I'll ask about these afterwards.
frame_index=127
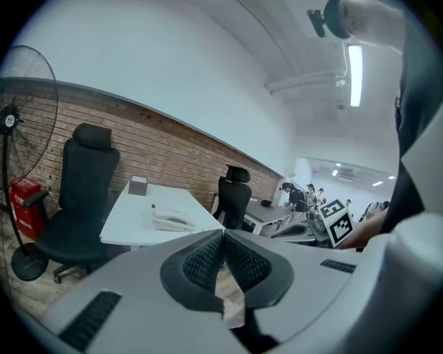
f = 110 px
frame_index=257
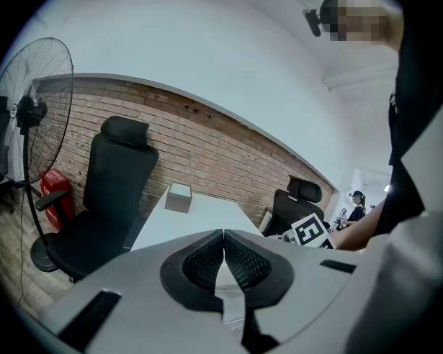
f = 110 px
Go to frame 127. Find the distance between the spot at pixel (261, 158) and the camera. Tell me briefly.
About 1.84 metres.
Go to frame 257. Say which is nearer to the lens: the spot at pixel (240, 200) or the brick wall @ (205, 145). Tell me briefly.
The brick wall @ (205, 145) is closest.
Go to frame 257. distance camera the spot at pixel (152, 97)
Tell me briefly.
About 0.63 metres from the camera.
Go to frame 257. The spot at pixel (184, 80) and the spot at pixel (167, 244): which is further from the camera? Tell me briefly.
That would be the spot at pixel (184, 80).
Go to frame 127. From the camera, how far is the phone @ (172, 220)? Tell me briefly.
Close to 0.44 metres.
